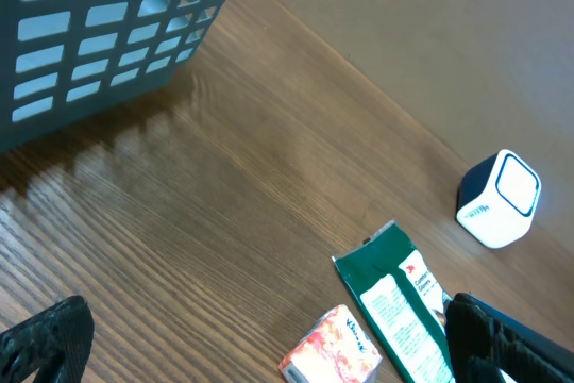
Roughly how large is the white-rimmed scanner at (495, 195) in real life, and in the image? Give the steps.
True size ~ 11.8 cm
Opposite edges: (470, 170), (528, 229)
Size in the image = sqrt((528 - 470)**2 + (229 - 170)**2) = 83 px
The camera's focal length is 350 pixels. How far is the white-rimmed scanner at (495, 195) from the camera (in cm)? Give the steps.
Distance = focal length * true size / size in the image = 350 * 11.8 / 83 = 49.8 cm
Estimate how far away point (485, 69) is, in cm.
53.9
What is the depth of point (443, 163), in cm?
59.0
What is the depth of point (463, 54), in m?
0.54
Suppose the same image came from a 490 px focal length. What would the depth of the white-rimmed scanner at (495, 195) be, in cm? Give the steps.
Distance = focal length * true size / size in the image = 490 * 11.8 / 83 = 69.7 cm
